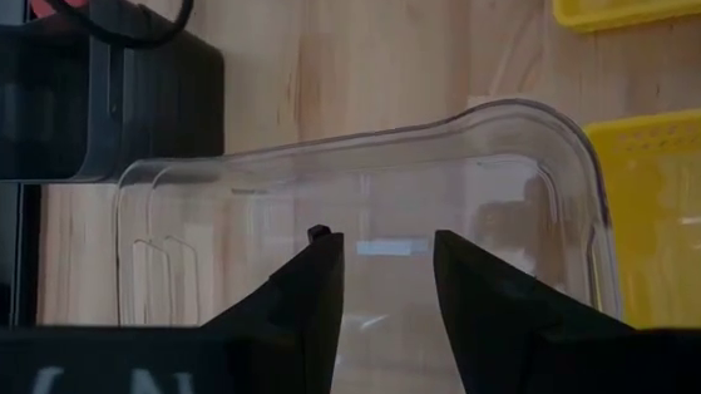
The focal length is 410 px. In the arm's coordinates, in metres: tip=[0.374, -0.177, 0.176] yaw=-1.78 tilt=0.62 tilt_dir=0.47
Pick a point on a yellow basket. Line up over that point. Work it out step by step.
Yellow basket: at (676, 157)
Spot straight below the gripper: (487, 238)
Error right in the image ≈ 0.111 m
Error up in the image ≈ 0.048 m
Image right, in the arm's axes = (cos(yaw), sin(yaw)) = (cos(-1.78), sin(-1.78)) = (-0.208, -0.978)
Image up, in the arm's axes = (-sin(yaw), cos(yaw)) = (0.978, -0.208)
Move = error right × image right + error up × image up = 0.111 × (-0.208, -0.978) + 0.048 × (0.978, -0.208) = (0.024, -0.119) m
Target = tip + move = (0.374, -0.177) + (0.024, -0.119) = (0.398, -0.296) m
Distance to move = √(0.024² + (-0.119)²) = 0.121 m
Lined up to begin with (within 0.02 m)? 0.121 ≥ 0.02, so no
